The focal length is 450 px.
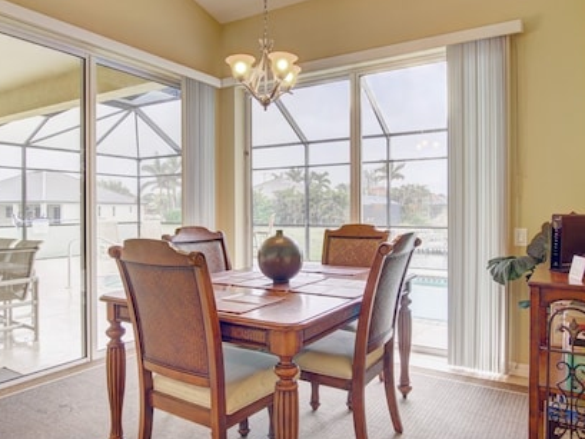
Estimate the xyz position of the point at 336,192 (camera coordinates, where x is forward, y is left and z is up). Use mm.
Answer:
(4143, -396, 249)

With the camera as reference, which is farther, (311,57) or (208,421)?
(311,57)

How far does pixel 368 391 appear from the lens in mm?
2986

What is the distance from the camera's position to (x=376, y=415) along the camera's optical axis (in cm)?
263

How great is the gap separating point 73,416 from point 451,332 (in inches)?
102

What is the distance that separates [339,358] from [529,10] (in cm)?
276

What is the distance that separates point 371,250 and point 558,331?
144 centimetres

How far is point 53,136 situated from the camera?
331cm

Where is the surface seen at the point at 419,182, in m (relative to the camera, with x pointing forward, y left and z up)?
(3.82, -1.05, 0.31)

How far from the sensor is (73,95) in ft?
11.2

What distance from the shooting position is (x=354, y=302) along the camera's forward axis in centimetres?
203

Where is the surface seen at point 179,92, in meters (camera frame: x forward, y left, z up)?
(4.27, 1.08, 1.21)

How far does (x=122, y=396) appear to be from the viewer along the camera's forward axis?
2.10 meters

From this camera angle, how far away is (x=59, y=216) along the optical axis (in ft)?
11.0

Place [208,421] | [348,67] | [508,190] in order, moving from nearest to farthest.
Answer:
1. [208,421]
2. [508,190]
3. [348,67]

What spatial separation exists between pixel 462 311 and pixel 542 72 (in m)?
1.76

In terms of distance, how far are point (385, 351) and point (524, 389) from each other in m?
1.30

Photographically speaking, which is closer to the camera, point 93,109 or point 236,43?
point 93,109

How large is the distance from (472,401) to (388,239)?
3.65 feet

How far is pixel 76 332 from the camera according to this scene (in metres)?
3.52

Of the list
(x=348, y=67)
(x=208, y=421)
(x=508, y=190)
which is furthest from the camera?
(x=348, y=67)

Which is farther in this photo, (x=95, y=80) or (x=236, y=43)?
(x=236, y=43)

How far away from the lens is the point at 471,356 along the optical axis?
133 inches
